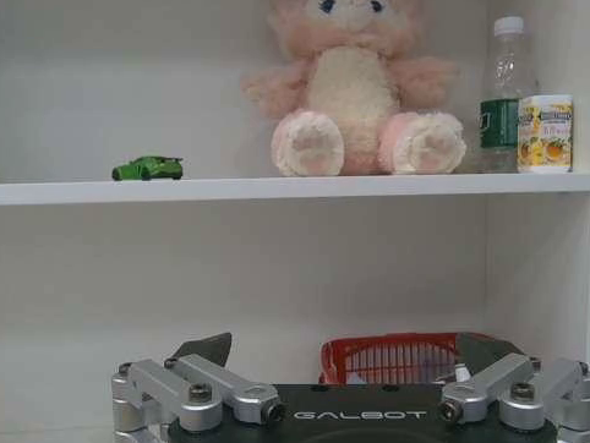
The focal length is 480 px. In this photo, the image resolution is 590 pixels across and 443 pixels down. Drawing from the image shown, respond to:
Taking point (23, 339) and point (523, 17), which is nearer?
point (523, 17)

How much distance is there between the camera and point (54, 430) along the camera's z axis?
692 millimetres

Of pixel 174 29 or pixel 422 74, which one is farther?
pixel 174 29

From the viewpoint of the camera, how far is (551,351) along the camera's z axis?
0.534 m

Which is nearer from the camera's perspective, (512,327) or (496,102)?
(496,102)

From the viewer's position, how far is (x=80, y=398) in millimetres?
691

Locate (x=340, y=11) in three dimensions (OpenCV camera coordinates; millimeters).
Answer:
(52, -237, 546)

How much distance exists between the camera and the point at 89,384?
69.1 centimetres

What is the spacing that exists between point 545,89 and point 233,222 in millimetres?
425

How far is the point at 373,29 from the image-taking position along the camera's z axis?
0.552 metres

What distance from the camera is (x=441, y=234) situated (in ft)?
2.289

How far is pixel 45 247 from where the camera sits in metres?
0.674

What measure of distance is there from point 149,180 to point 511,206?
453 millimetres

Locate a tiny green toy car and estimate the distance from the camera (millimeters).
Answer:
(148, 169), 464 millimeters

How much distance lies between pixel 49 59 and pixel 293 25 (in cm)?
33.1

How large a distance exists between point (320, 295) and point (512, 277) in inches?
10.38

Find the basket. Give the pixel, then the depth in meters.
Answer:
(398, 357), 0.696 meters

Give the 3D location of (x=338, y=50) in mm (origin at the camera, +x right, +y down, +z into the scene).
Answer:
(50, -195, 553)

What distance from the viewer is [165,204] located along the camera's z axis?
2.220 ft
